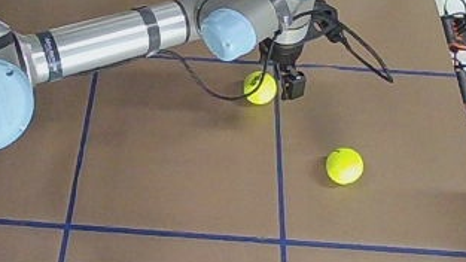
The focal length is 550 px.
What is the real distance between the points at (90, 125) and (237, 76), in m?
0.338
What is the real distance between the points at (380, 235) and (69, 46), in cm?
66.4
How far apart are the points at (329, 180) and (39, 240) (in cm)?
56.1
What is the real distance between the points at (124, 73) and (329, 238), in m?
0.542
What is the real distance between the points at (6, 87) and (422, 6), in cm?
107.8
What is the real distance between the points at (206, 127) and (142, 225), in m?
0.243
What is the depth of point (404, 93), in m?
1.192
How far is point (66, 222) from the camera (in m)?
1.027
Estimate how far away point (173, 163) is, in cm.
109.3
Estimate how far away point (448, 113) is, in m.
1.159
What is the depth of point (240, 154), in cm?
110.8
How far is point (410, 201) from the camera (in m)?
1.051
